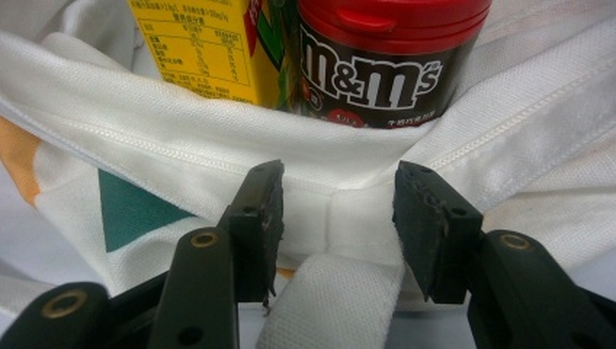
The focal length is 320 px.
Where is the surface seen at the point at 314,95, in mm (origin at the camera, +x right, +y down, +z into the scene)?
(3, -30, 119)

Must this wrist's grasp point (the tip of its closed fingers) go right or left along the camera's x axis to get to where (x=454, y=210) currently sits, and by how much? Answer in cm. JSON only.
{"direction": "right", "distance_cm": 2.3}

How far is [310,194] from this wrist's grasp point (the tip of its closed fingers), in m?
0.009

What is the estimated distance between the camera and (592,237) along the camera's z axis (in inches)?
4.29

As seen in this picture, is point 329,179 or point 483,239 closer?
point 483,239

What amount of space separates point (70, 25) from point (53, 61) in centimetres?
3.7

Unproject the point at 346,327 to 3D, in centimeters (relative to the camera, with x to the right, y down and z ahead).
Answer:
(0.8, 3.0, 6.1)

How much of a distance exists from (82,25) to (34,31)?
18 millimetres

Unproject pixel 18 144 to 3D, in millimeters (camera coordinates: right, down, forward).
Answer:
(-118, -12, 128)

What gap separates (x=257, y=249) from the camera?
0.068 meters

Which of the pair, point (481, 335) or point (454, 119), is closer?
point (481, 335)

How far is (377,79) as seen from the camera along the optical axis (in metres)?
0.101

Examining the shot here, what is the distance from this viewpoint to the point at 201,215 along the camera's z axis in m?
0.103

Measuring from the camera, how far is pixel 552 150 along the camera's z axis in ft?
0.363

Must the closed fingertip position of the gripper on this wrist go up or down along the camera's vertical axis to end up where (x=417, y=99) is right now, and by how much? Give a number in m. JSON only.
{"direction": "up", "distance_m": 0.032}

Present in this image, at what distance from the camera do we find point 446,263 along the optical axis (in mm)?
70

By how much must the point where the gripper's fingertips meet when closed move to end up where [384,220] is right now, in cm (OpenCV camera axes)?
(1.4, 0.7, -1.6)

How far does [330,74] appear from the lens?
106 millimetres

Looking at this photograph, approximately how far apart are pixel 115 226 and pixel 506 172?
0.136 meters

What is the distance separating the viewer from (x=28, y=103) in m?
0.123

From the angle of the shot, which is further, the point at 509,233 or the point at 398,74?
the point at 398,74

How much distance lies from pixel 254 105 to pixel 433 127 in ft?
0.219

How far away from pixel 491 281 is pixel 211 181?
93mm

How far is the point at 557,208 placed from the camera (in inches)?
4.56

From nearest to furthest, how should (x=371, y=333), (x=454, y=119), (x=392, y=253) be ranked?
(x=371, y=333) → (x=392, y=253) → (x=454, y=119)

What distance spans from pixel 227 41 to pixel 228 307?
0.083 metres

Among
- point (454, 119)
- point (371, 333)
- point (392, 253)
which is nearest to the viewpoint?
point (371, 333)
